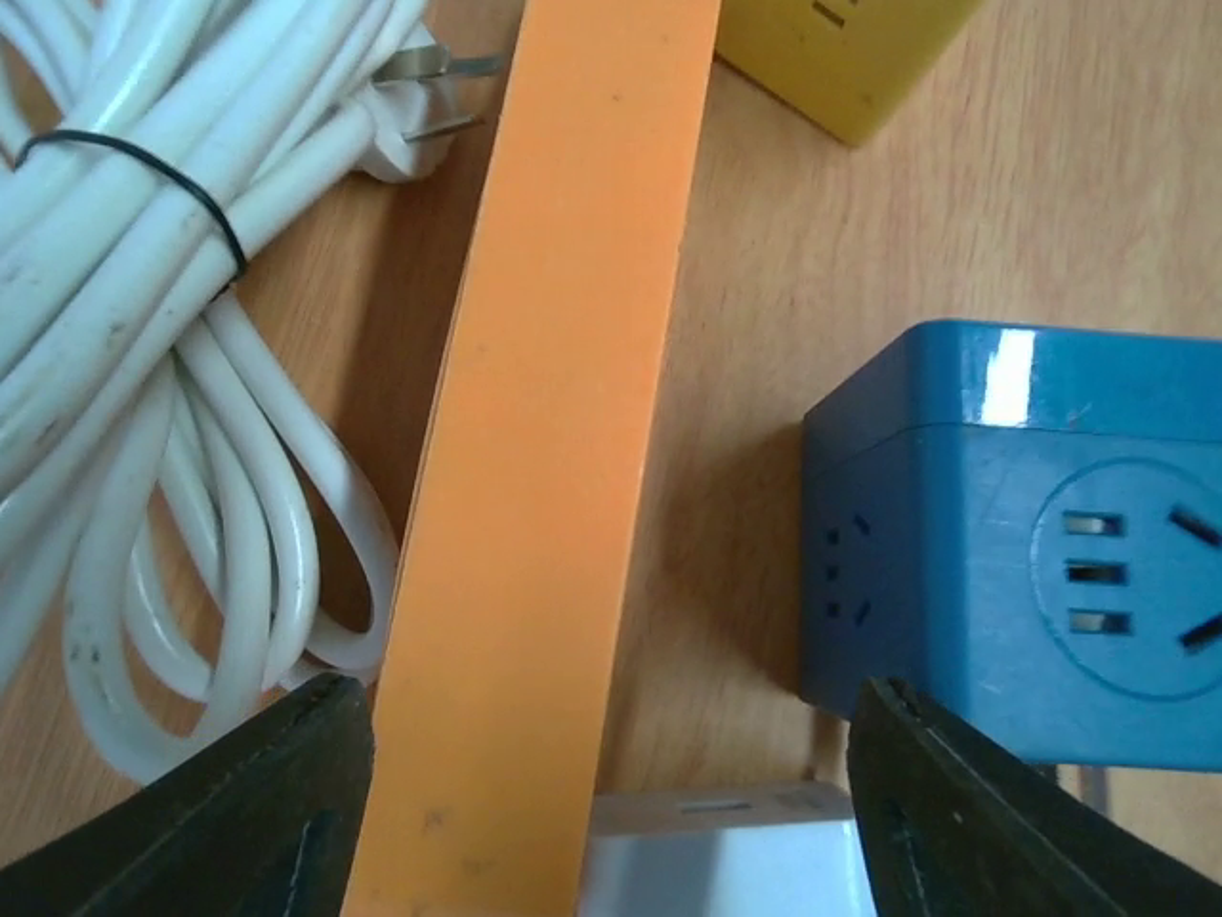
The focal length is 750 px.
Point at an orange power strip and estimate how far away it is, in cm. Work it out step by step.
Position in the image: (554, 440)
Endpoints: (426, 441), (641, 476)
Apparent span = sqrt((641 - 426)^2 + (476 - 441)^2) = 218 px
True span ≈ 3.0 cm
Depth = focal length * true span / apparent span = 750 * 3.0 / 218 = 10.3 cm
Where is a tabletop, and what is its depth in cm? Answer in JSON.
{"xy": [1070, 172], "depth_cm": 17.6}
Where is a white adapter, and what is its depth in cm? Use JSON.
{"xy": [716, 860], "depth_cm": 11.7}
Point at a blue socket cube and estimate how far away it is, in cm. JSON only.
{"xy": [1012, 535], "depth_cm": 9.5}
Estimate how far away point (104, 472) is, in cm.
11.3
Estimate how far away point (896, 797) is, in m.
0.076
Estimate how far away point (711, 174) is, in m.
0.172
